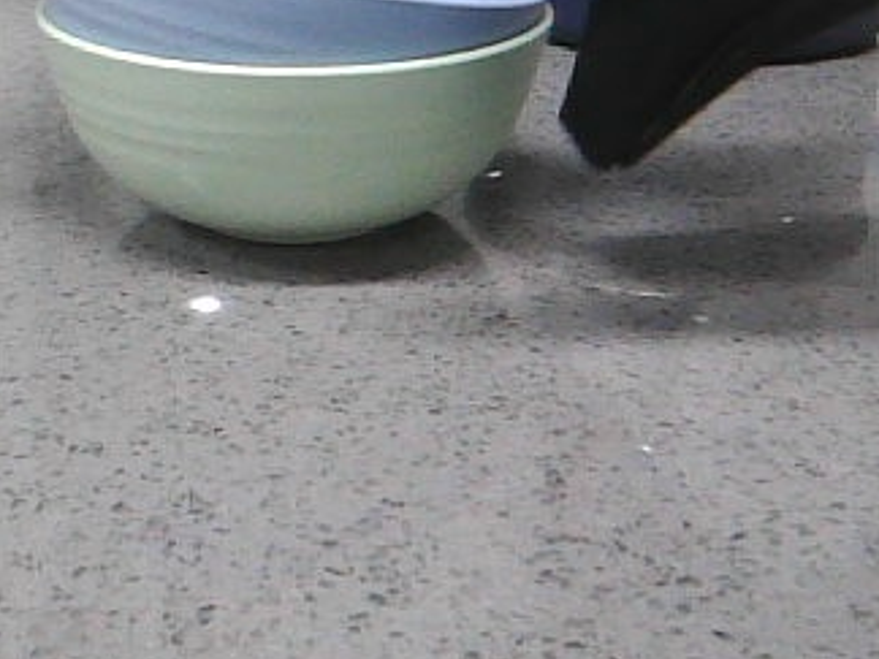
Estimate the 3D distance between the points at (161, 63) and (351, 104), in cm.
4.3
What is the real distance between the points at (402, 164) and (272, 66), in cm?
4.0
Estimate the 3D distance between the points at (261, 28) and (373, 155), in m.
0.040
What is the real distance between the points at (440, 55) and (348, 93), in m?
0.023
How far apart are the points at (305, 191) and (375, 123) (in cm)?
2.4
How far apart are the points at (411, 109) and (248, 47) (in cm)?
3.9
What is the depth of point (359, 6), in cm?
28.4
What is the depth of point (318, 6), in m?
0.283
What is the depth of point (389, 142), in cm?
30.3
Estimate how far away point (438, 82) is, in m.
0.298
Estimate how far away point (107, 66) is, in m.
0.305
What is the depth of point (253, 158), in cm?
30.2
